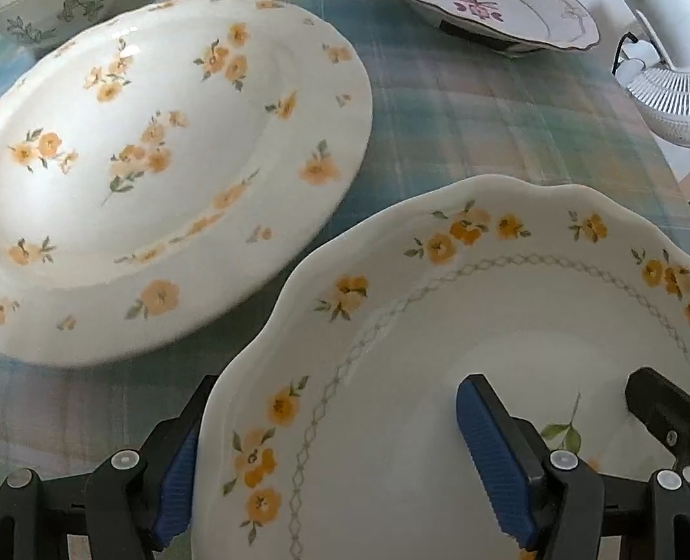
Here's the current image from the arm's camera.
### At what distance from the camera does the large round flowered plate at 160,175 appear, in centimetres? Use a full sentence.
The distance between the lens and the large round flowered plate at 160,175 is 14.9 cm.

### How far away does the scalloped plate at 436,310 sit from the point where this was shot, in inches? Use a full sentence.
From the viewpoint of this photo, the scalloped plate at 436,310 is 4.9 in away.

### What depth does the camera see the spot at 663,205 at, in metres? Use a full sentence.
The camera sees the spot at 663,205 at a depth of 0.171 m.

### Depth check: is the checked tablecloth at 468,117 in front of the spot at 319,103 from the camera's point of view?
No.

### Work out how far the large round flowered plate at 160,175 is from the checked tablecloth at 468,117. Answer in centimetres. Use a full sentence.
As the crow flies, the large round flowered plate at 160,175 to the checked tablecloth at 468,117 is 14.9 cm.

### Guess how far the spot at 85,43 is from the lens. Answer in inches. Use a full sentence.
The camera sees the spot at 85,43 at a depth of 6.2 in.

